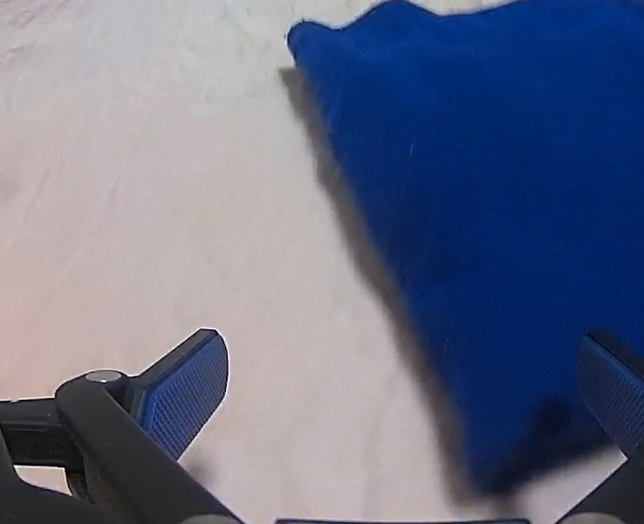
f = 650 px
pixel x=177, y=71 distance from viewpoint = 40.1 centimetres.
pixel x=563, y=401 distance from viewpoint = 17.7 centimetres.
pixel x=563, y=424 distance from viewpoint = 17.5 centimetres.
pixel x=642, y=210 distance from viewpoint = 21.6 centimetres.
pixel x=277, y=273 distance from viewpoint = 26.3 centimetres.
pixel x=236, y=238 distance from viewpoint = 28.1 centimetres.
